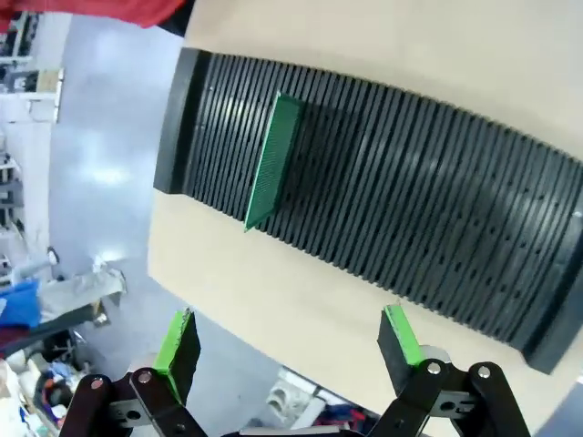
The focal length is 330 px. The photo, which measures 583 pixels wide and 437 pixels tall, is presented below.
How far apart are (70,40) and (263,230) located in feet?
10.77

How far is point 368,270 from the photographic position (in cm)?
30.2

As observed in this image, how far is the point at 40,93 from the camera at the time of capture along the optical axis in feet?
7.36

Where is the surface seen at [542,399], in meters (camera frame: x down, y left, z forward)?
(0.192, -0.275, 0.246)

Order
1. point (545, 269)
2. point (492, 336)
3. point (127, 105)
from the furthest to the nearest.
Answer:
point (127, 105), point (492, 336), point (545, 269)

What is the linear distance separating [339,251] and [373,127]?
121 mm

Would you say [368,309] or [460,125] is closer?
[460,125]

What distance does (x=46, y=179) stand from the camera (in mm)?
2757

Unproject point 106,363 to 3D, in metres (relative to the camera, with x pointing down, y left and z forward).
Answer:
(1.374, 1.808, 2.677)

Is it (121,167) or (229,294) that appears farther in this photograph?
(121,167)

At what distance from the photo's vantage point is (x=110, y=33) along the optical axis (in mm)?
1929

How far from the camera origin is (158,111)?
1762mm

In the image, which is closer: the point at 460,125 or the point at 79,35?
the point at 460,125

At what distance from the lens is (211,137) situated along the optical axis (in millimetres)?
370

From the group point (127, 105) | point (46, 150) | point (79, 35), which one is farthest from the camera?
point (46, 150)

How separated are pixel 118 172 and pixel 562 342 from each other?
2.35m

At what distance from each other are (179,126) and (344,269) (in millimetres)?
244

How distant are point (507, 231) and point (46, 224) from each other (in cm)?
387.0

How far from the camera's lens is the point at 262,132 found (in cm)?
33.5

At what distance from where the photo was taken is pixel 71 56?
88.84 inches

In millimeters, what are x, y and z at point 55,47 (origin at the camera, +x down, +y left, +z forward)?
(-1825, 2448, 2438)

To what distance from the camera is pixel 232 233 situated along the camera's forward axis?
1.316 ft

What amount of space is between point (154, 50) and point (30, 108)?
7.281 ft
